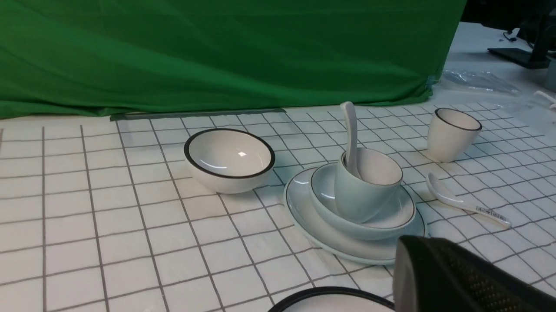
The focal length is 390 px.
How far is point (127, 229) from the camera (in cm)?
42.0
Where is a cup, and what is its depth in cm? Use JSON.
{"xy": [363, 194], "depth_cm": 43.4}
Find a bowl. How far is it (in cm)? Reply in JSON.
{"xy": [230, 157], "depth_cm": 52.5}
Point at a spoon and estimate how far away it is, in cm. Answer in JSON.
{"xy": [439, 190], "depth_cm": 57.4}
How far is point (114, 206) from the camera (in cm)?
44.6
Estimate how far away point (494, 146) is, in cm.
76.7
